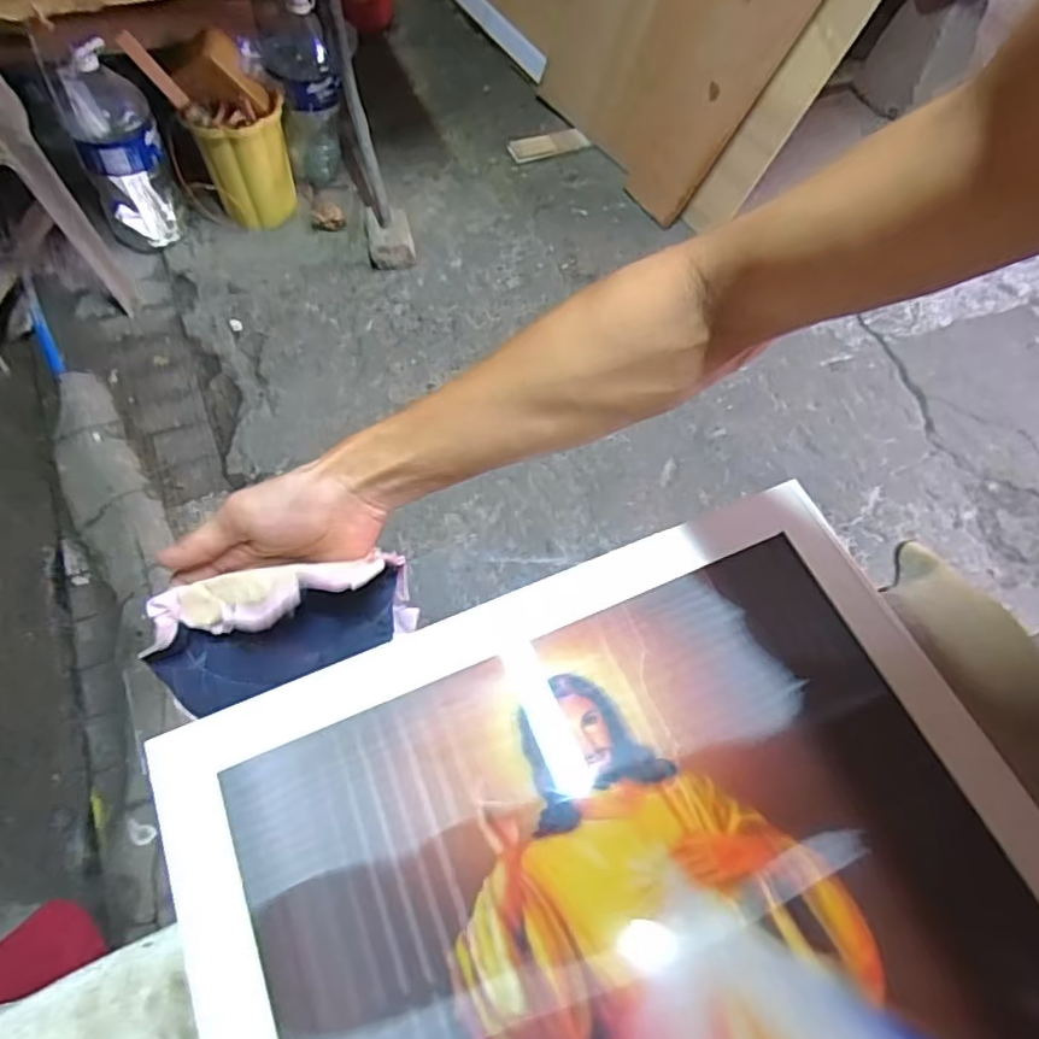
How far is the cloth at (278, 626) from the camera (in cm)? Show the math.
Endpoints: (148, 666), (405, 561)
Physical size ≈ 16.5 cm
Apparent size = sqrt((405 - 148)^2 + (666 - 561)^2) = 278 px
Focal length ≈ 690 px
Distance from the camera = focal length * physical size / apparent size = 690 * 16.5 / 278 = 41.0 cm
